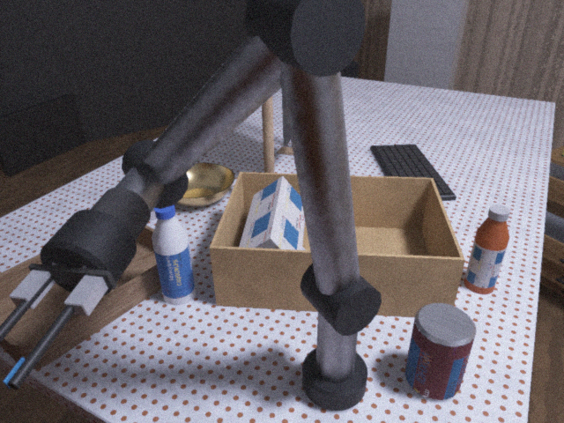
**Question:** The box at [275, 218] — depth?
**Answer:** About 757 mm

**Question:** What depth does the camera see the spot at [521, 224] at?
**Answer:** About 954 mm

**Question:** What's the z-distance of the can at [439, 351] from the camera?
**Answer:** About 550 mm

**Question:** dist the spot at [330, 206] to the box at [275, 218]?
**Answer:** About 332 mm

